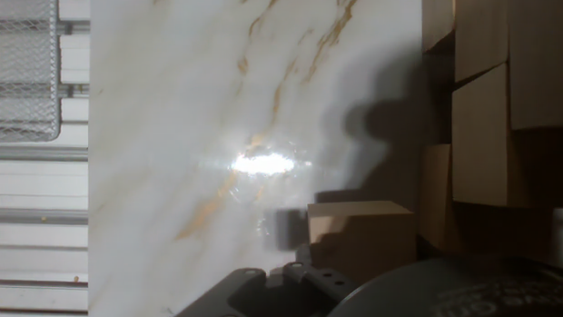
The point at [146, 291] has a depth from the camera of 28.8 cm.
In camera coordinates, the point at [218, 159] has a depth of 28.3 cm.
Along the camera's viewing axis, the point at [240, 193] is 28.3 cm out.
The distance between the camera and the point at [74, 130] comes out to 29.0 cm.
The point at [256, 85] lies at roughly 28.1 cm from the camera.
